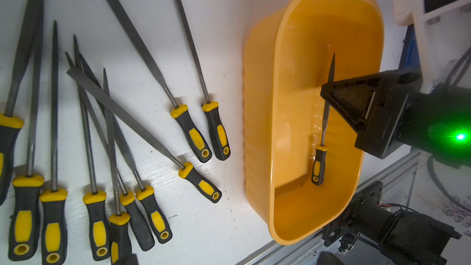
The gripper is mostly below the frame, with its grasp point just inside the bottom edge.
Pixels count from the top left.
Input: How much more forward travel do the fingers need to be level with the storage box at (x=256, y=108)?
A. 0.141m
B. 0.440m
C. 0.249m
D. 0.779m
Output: A. 0.141m
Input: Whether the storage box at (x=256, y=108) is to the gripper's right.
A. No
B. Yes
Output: B. Yes
